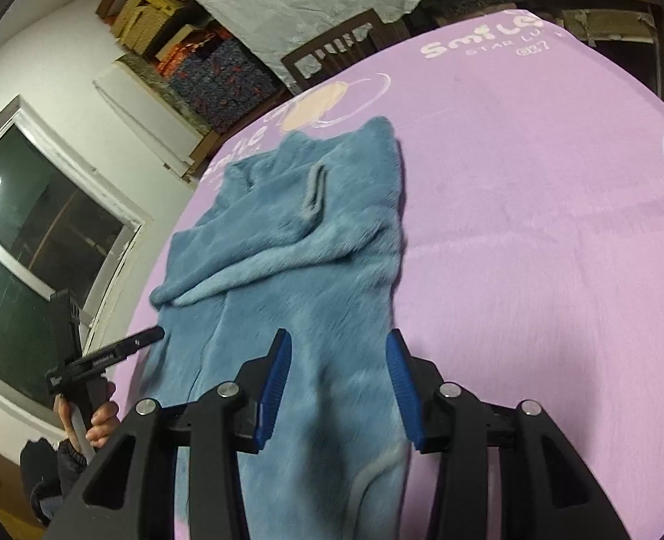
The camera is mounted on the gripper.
(1) Along the viewing direction, how far away is pixel x=519, y=102?
[A] 33 cm [B] 18 cm [C] 6 cm [D] 10 cm
Solution: [B] 18 cm
(2) From the camera, how far is pixel x=562, y=328?
[A] 10 cm [B] 15 cm [C] 24 cm
Solution: [A] 10 cm
(3) How far is pixel x=386, y=371 away from pixel x=426, y=211?
[A] 8 cm [B] 12 cm
Solution: [B] 12 cm
(4) I'd like to know the distance between pixel x=124, y=265 and pixel x=519, y=102.
[A] 255 cm [B] 144 cm [C] 453 cm
Solution: [B] 144 cm
(5) please estimate depth for pixel x=337, y=48
[A] 67 cm [B] 41 cm
Solution: [A] 67 cm
(6) How far from the camera would you say pixel x=426, y=211 is?
[A] 34 cm [B] 19 cm [C] 108 cm [D] 60 cm
Solution: [B] 19 cm
(7) Pixel x=562, y=328 from pixel x=337, y=48, distance?
[A] 202 cm [B] 93 cm
Solution: [B] 93 cm
(8) I'm trying to figure out if pixel x=386, y=371 or pixel x=124, y=265 is closer to the camera. Which?
[A] pixel x=124, y=265 [B] pixel x=386, y=371
Solution: [B] pixel x=386, y=371
